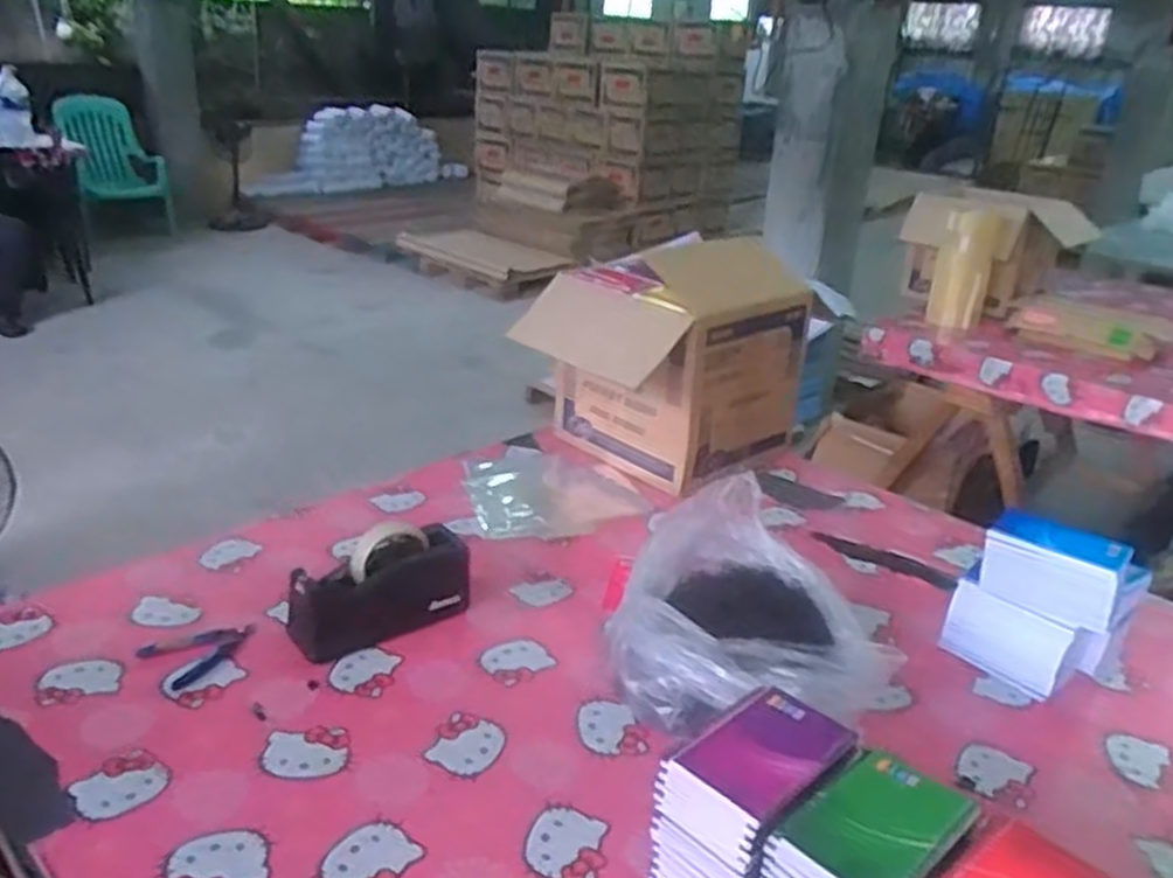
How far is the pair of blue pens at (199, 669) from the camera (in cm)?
102.9
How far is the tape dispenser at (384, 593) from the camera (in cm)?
107.0
